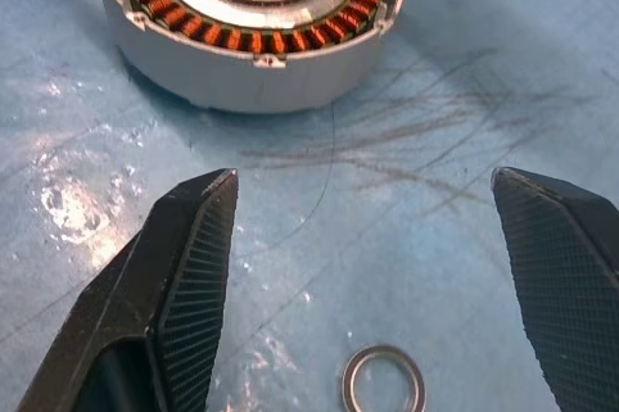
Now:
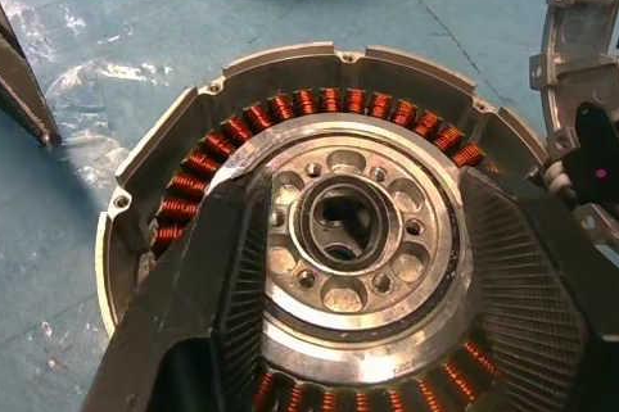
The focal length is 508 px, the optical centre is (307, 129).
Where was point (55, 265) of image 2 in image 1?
[40, 28]
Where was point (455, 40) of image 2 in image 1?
out of view
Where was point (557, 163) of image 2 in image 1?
out of view
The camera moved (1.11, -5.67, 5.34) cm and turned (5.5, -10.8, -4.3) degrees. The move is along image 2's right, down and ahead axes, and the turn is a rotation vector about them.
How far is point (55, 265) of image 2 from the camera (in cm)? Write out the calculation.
Match in image 1: (40, 28)
Lens distortion: small
Without the rotation = (40, 28) rotated by (-5.5, 10.8, 4.3) degrees = (161, 69)
Shift in y = 69 − 265 = -196 px
Pixels from centre = 69 − 129 = -60 px
Depth = (focal length × move down − pixels from centre × move ahead) / shift = (508 × (-5.67) − (-60) × 5.34) / (-196) = (-2880.36 − (-320.4)) / (-196) = -2559.96 / (-196) = 13.1 cm
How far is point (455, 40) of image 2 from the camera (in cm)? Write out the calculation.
Match in image 1: out of view, so can't triangulate
Estimated depth ≈ 18.0 cm
